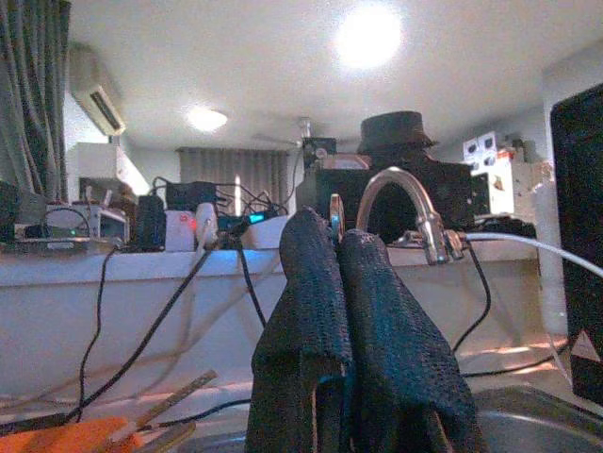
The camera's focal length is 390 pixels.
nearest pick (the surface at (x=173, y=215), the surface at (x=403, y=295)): the surface at (x=403, y=295)
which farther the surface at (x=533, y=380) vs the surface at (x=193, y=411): the surface at (x=533, y=380)
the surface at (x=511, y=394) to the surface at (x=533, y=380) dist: 7 cm
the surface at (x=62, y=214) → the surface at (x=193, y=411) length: 52 cm
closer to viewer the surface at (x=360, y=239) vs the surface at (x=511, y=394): the surface at (x=360, y=239)
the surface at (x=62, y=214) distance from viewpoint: 77 cm
